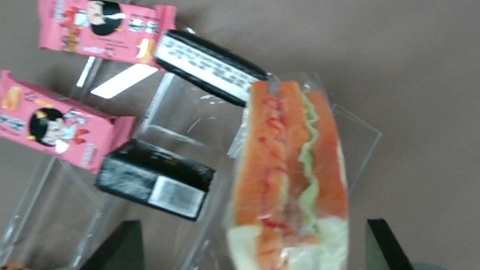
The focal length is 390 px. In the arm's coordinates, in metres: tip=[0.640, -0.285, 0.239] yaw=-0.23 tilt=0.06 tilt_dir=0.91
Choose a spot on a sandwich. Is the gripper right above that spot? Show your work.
Sandwich: at (289, 196)
Where the gripper would land: (257, 224)
Gap right in the image ~ 0.012 m
Gap up in the image ~ 0.008 m
Image right, in the arm's axes = (cos(yaw), sin(yaw)) = (cos(-0.23), sin(-0.23)) = (0.974, -0.228)
Image up, in the arm's axes = (-sin(yaw), cos(yaw)) = (0.228, 0.974)
Move = gap right * image right + gap up * image up = 0.012 * (0.974, -0.228) + 0.008 * (0.228, 0.974) = (0.014, 0.005) m
New position = tip + move = (0.640, -0.285) + (0.014, 0.005) = (0.654, -0.280) m
Length of the move = sqrt(0.014**2 + 0.005**2) = 0.015 m
Lined up (within 0.02 m)? 0.015 < 0.02, so yes
